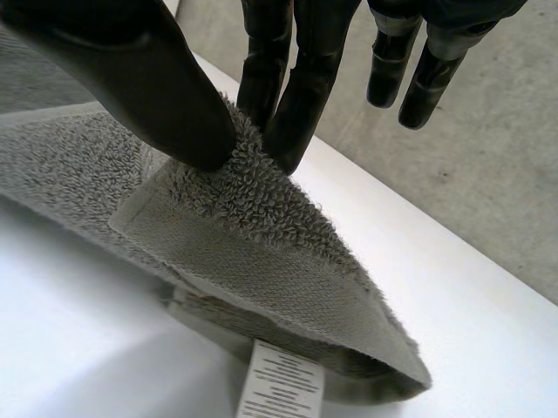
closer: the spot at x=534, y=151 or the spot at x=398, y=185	The spot at x=534, y=151.
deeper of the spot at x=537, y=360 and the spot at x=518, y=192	The spot at x=518, y=192.
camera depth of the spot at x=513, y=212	56.3 cm.
